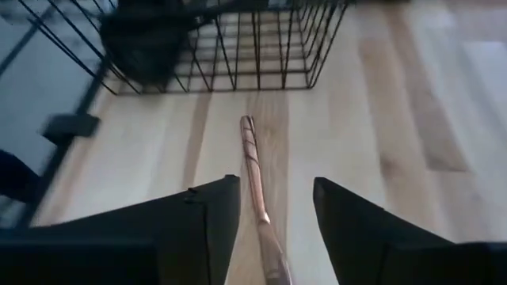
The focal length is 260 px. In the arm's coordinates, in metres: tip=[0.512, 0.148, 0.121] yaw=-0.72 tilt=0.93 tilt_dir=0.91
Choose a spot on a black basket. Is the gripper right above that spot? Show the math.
Black basket: at (198, 47)
Spot straight below the gripper: (278, 246)
Offset right in the image ≈ -0.098 m
Offset up in the image ≈ 0.254 m
Image right, in the arm's axes = (cos(yaw), sin(yaw)) = (cos(-0.72), sin(-0.72)) = (0.752, -0.659)
Image up, in the arm's axes = (-sin(yaw), cos(yaw)) = (0.659, 0.752)
Move = offset right × image right + offset up × image up = -0.098 × (0.752, -0.659) + 0.254 × (0.659, 0.752) = (0.094, 0.256) m
Target = tip + move = (0.512, 0.148) + (0.094, 0.256) = (0.606, 0.404) m
Length of the move = √(0.094² + 0.256²) = 0.273 m
Lined up (within 0.02 m)? 0.273 ≥ 0.02, so no
